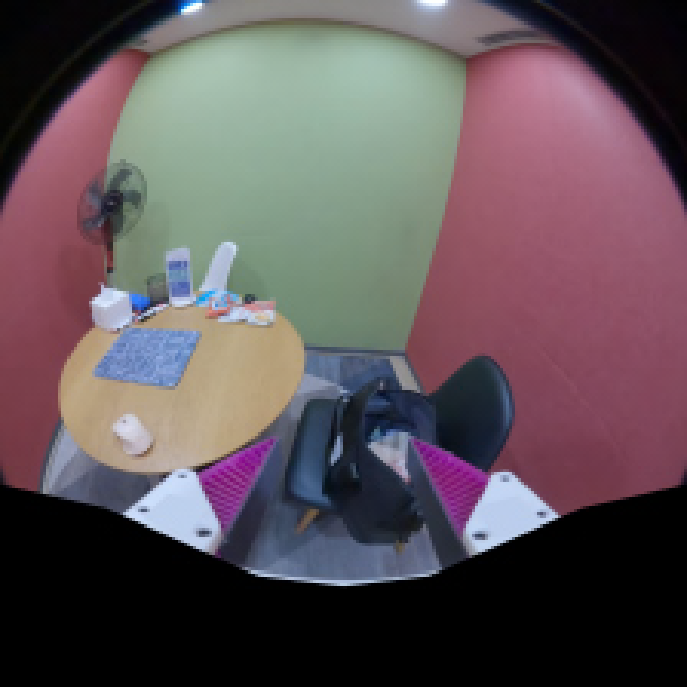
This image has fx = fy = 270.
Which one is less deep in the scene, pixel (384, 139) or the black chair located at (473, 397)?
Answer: The black chair located at (473, 397)
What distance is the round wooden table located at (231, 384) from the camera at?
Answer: ~23.0 inches
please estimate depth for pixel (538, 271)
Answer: ~34.0 inches
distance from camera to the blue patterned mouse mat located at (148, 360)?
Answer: ~22.6 inches
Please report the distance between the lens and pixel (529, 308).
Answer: ~36.6 inches
